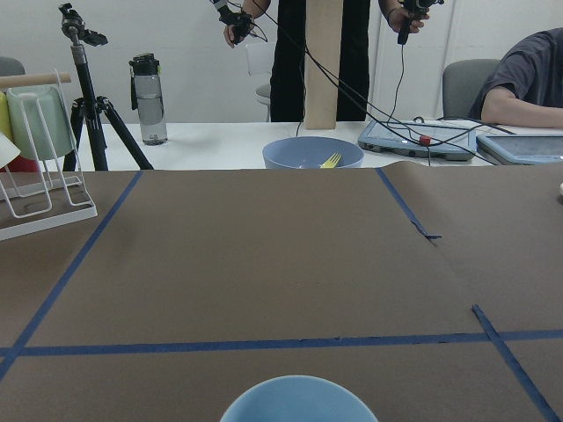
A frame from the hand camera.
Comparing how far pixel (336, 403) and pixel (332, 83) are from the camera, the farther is pixel (332, 83).
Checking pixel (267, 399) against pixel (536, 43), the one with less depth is pixel (267, 399).
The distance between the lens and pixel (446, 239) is 19.5 inches.
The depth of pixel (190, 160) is 40.3 inches.
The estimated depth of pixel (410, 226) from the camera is 20.6 inches.
